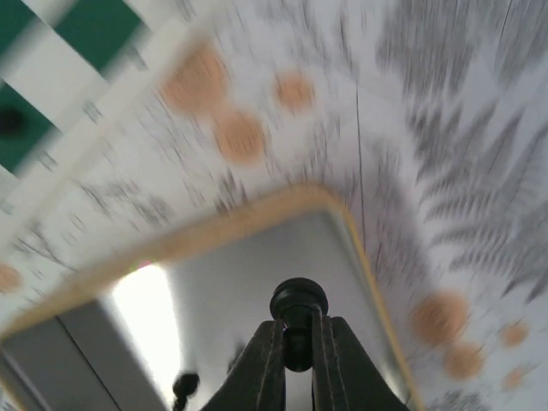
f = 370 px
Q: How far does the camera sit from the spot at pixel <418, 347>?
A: approx. 24.2cm
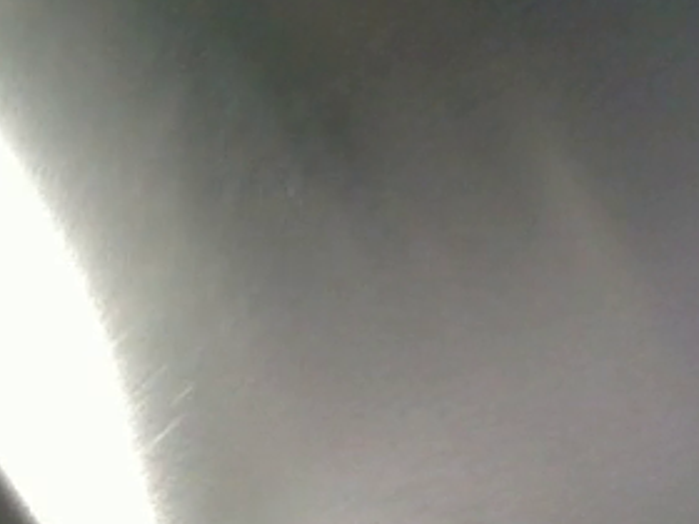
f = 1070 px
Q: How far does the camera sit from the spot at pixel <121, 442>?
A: approx. 17.1cm
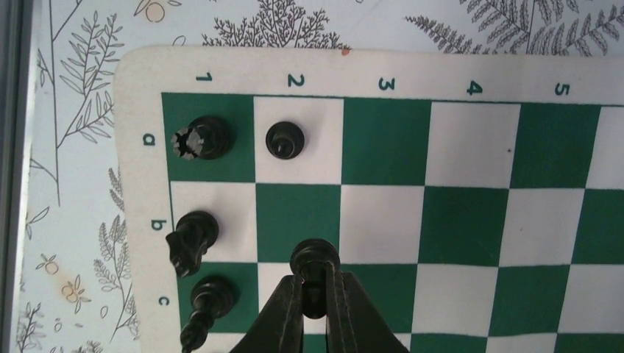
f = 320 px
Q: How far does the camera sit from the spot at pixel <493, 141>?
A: approx. 13.6cm
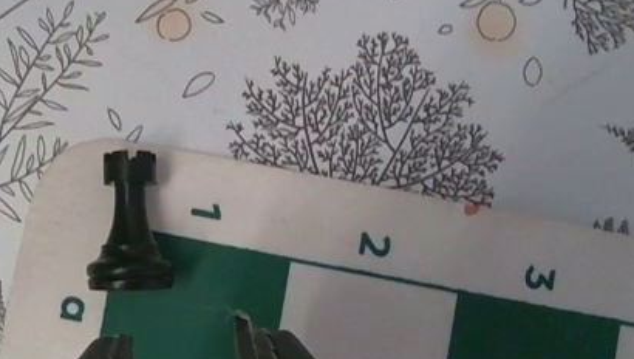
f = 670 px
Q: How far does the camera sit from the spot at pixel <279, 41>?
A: approx. 14.7cm
